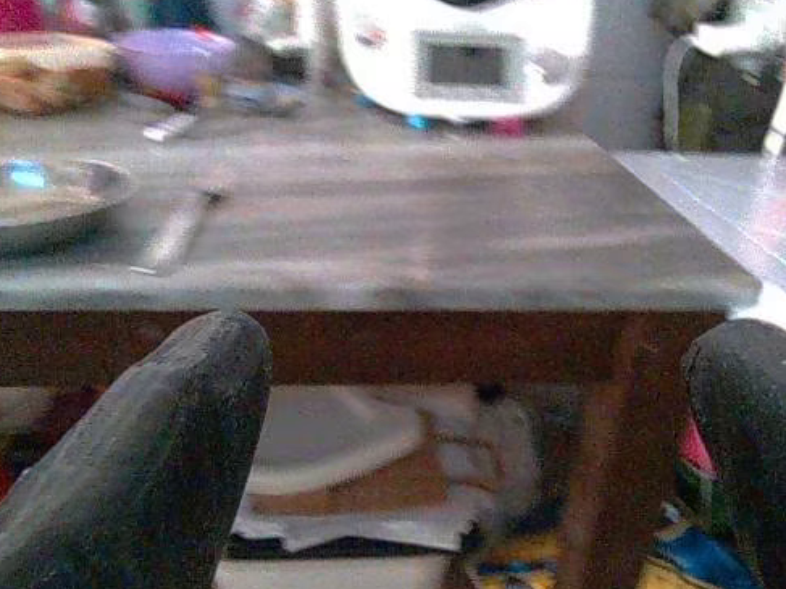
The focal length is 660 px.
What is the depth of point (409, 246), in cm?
42.5
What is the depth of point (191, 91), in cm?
77.6
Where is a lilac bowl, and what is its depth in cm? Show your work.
Location: (167, 60)
Opposite edges: (126, 64), (229, 64)
Size in the image = 229 - 126 = 103 px
True size ≈ 11.7 cm
Depth = focal length * true size / size in the image = 660 * 11.7 / 103 = 75.0 cm
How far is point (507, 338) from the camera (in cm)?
41.1
